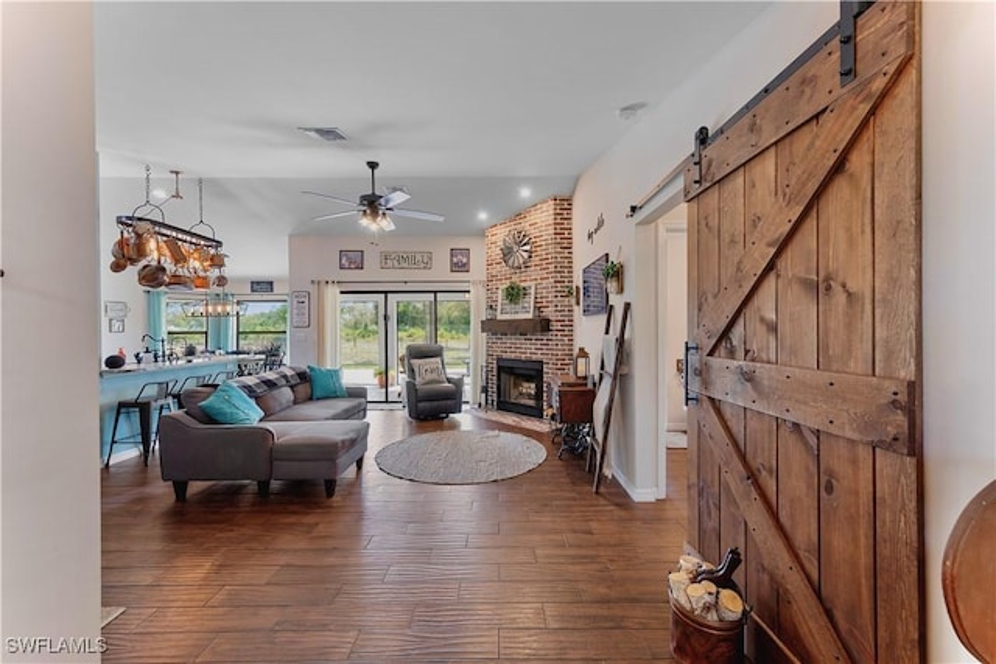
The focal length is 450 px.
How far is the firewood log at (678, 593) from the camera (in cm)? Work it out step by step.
Endpoints: (683, 571), (684, 608)
Real size ≈ 14.1 cm
Apparent size = √((684 - 683)² + (608 - 571)²) = 37 px
Distance from the camera = focal length × real size / apparent size = 450 × 14.1 / 37 = 171.5 cm
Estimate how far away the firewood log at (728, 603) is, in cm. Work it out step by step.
Endpoints: (729, 589), (729, 621)
Real size ≈ 11.7 cm
Apparent size = 621 - 589 = 32 px
Distance from the camera = focal length × real size / apparent size = 450 × 11.7 / 32 = 164.5 cm
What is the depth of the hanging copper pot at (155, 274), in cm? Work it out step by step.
Endpoints: (137, 275), (169, 275)
Real size ≈ 32.5 cm
Apparent size = 169 - 137 = 32 px
Distance from the camera = focal length × real size / apparent size = 450 × 32.5 / 32 = 457.0 cm
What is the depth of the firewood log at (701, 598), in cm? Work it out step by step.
Endpoints: (706, 581), (706, 618)
Real size ≈ 13.6 cm
Apparent size = 618 - 581 = 37 px
Distance from the camera = focal length × real size / apparent size = 450 × 13.6 / 37 = 165.4 cm
